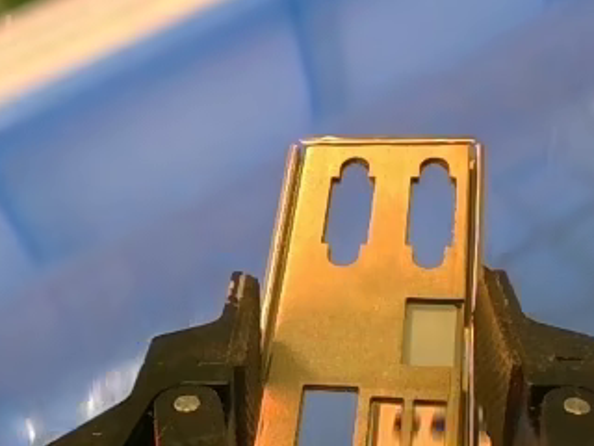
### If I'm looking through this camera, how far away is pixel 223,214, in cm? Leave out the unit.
33.5

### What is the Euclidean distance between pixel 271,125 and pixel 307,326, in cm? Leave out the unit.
17.8

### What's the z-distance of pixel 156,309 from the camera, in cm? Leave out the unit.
31.1

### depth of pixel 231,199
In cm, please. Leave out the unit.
34.0

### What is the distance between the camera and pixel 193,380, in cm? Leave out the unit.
12.8

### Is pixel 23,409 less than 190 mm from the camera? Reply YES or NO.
NO

